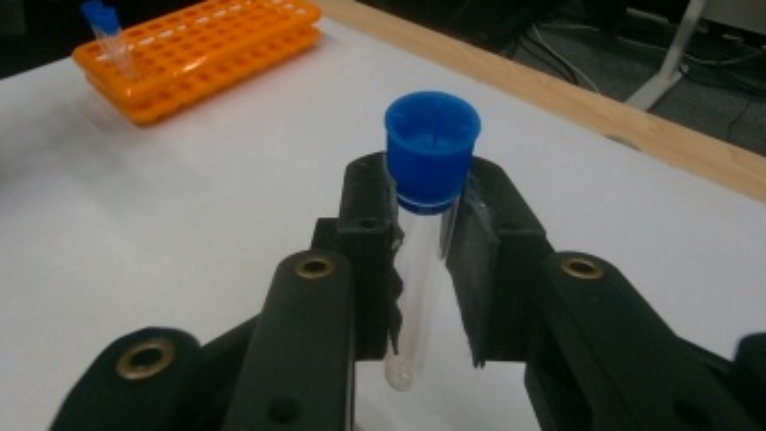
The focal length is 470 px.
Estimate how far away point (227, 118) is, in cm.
46.8
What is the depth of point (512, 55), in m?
1.797
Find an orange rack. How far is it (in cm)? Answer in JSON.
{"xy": [203, 46], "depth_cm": 48.1}
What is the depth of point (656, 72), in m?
1.693
